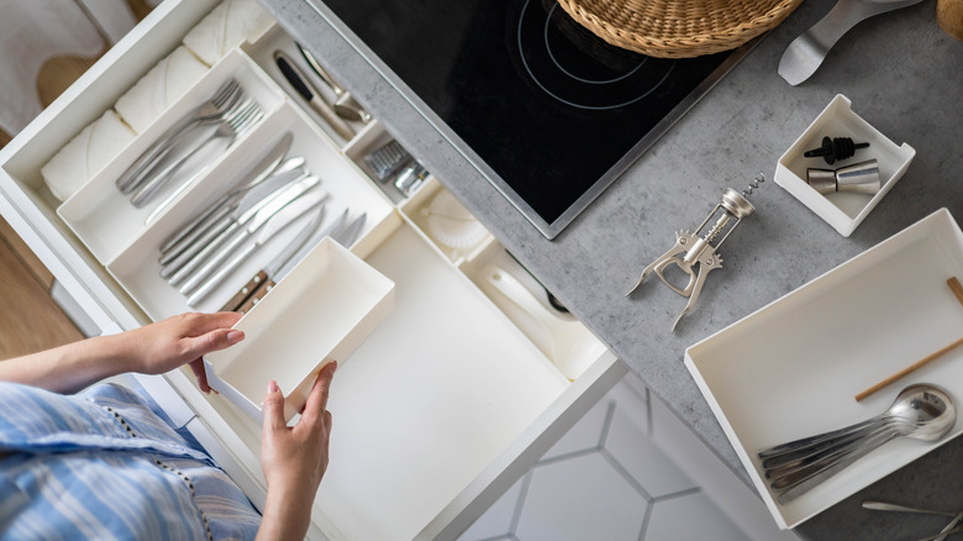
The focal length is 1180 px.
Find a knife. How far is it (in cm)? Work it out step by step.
Pixel: (238, 221)
Edges: (164, 277), (303, 172)
Size in pixels = √((303 − 164)² + (277 − 172)²) = 174 px
True size ≈ 20.9 cm
Distance = focal length × true size ÷ size in pixels = 1180 × 20.9 ÷ 174 = 141.7 cm
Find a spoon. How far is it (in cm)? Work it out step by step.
Pixel: (893, 424)
Edges: (774, 490), (950, 399)
Size in pixels = √((950 − 774)² + (490 − 399)²) = 198 px
True size ≈ 18.5 cm
Distance = focal length × true size ÷ size in pixels = 1180 × 18.5 ÷ 198 = 110.3 cm
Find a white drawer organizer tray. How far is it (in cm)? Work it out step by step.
Pixel: (303, 330)
Edges: (229, 397), (372, 268)
Size in pixels = √((372 − 229)² + (397 − 268)²) = 193 px
True size ≈ 22.2 cm
Distance = focal length × true size ÷ size in pixels = 1180 × 22.2 ÷ 193 = 135.7 cm
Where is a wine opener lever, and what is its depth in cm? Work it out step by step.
Pixel: (701, 247)
Edges: (627, 295), (761, 173)
Size in pixels = √((761 − 627)² + (295 − 173)²) = 181 px
True size ≈ 17.6 cm
Distance = focal length × true size ÷ size in pixels = 1180 × 17.6 ÷ 181 = 114.7 cm
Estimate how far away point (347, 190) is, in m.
1.441
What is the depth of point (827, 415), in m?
1.138
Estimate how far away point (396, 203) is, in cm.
145.9
